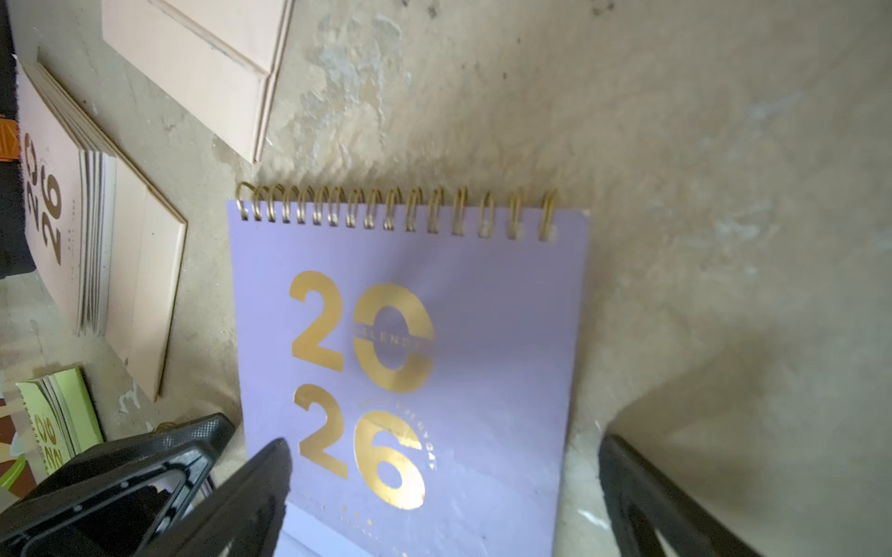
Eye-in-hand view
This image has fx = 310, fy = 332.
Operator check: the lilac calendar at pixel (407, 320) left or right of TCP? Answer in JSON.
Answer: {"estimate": "left"}
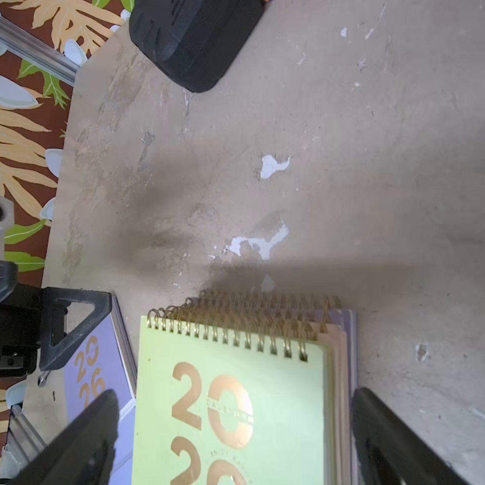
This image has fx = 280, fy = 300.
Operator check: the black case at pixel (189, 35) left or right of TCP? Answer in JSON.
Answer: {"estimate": "left"}
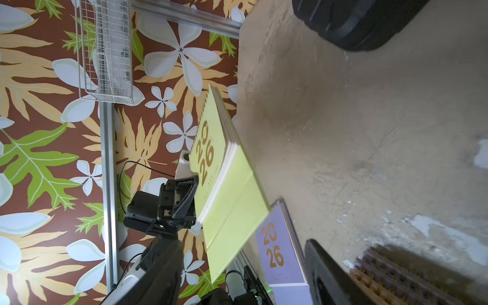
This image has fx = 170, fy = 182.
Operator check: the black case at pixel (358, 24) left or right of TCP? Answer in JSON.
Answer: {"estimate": "right"}
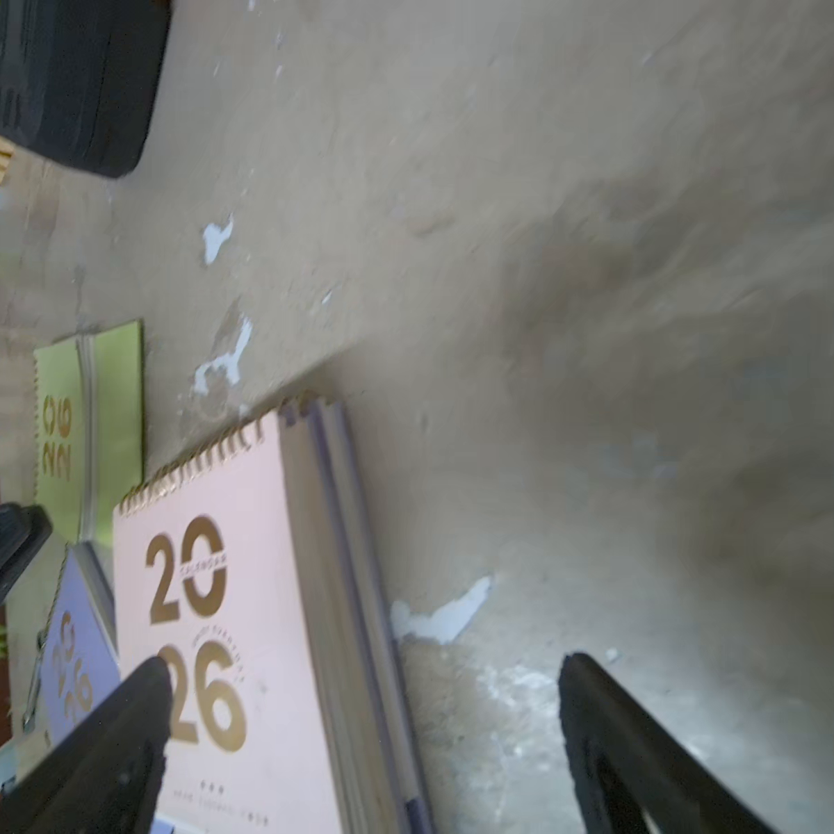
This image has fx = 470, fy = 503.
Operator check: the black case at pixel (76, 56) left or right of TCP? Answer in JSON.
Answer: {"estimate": "left"}
